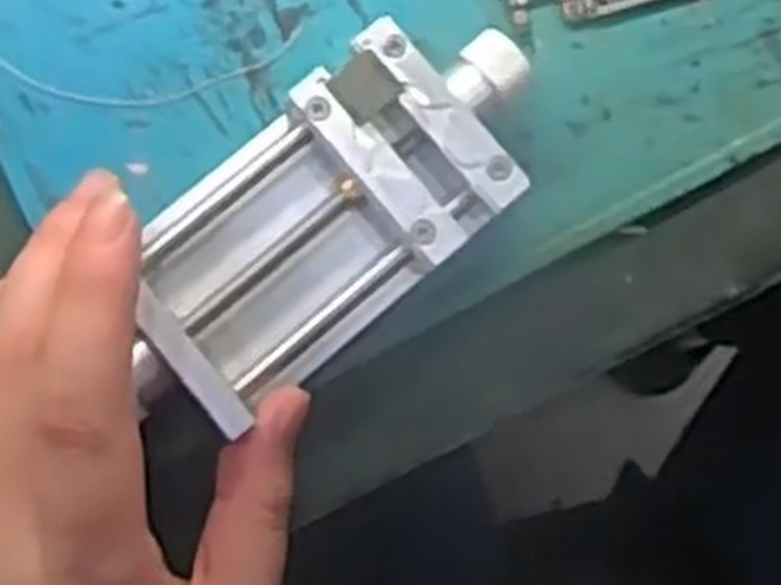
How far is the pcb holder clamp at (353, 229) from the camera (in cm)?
34.2
